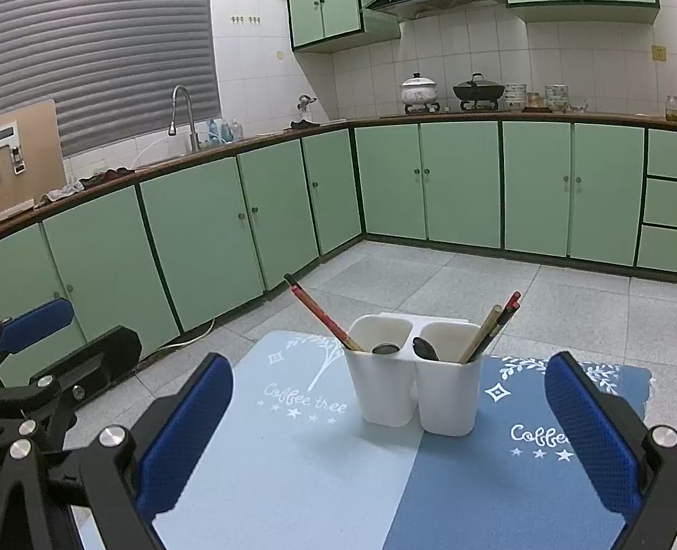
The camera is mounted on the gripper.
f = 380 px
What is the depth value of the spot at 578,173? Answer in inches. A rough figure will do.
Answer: About 58 in.
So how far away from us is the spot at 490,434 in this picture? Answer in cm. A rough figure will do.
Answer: Estimated at 40 cm.
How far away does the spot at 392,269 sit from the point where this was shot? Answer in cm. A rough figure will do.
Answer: Roughly 206 cm.
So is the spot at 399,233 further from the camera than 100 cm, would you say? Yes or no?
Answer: Yes.
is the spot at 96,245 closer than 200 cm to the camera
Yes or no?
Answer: Yes.
